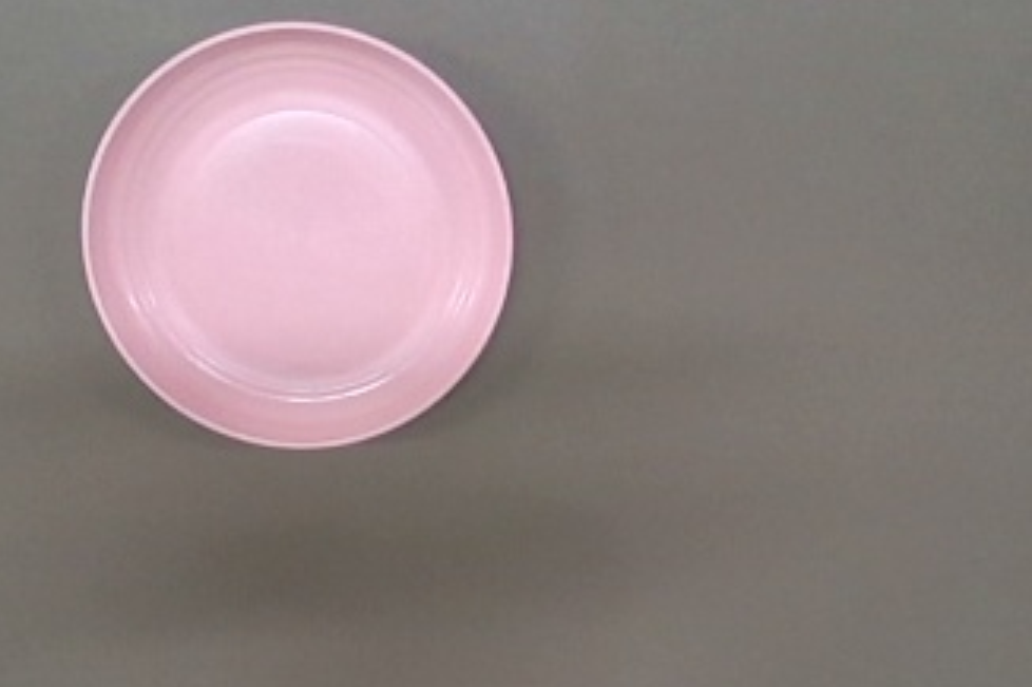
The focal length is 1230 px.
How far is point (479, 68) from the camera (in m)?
0.57
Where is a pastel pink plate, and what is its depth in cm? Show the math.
Pixel: (299, 226)
Opposite edges: (83, 235), (511, 235)
Apparent size = 511 - 83 = 428 px
Real size ≈ 19.7 cm
Depth = focal length × real size / apparent size = 1230 × 19.7 / 428 = 56.6 cm
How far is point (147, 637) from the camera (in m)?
0.64
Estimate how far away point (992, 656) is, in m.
0.67
